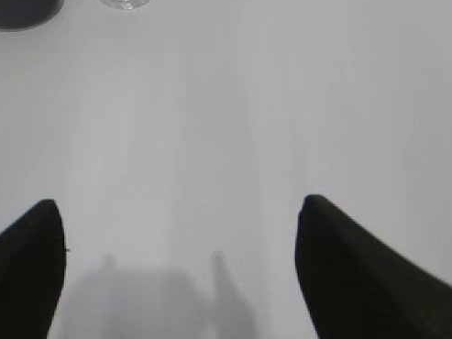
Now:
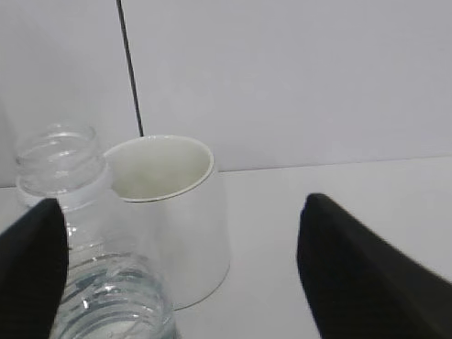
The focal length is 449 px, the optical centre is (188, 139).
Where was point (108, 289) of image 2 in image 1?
out of view
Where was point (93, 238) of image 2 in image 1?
out of view
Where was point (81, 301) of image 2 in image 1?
out of view
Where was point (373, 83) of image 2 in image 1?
out of view
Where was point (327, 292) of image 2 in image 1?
on the gripper
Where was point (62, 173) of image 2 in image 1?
out of view
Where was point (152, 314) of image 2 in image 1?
out of view
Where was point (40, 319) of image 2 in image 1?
on the gripper
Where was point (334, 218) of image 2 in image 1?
on the gripper
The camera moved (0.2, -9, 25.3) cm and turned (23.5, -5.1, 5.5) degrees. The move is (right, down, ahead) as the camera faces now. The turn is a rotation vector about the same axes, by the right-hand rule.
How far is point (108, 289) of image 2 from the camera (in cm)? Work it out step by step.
In image 1: out of view, so can't triangulate
Depth ≈ 16.6 cm
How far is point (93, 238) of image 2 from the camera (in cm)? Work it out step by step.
In image 1: out of view, so can't triangulate
Depth ≈ 15.6 cm
